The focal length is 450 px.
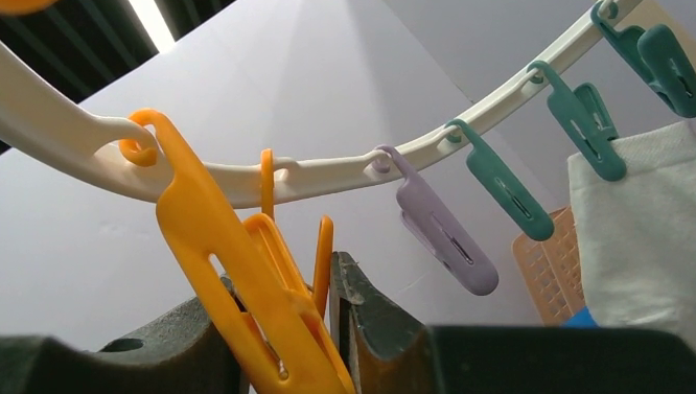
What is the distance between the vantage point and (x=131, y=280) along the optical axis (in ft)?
2.436

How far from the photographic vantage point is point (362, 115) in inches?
32.72

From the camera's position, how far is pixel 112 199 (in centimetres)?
77.0

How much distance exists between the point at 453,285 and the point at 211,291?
2.404 feet

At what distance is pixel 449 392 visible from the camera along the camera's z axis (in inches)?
1.29

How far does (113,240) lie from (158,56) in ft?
1.161

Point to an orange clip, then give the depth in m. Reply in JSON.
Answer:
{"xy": [230, 256], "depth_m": 0.088}

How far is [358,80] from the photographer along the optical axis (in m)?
0.845

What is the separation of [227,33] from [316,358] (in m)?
0.868

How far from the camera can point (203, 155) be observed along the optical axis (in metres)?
0.798

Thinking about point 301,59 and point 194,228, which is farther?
point 301,59

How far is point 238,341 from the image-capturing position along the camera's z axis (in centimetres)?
8.3

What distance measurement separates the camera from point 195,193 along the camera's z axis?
9.0cm

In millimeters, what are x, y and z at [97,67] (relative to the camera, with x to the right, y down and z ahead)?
(-1402, -725, 2448)

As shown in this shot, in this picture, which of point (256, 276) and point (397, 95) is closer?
point (256, 276)

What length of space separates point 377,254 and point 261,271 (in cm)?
69.9

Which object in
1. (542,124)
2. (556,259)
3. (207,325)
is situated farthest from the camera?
(542,124)

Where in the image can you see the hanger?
(9,131)

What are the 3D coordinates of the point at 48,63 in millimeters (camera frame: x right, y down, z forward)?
(-1518, -678, 2194)
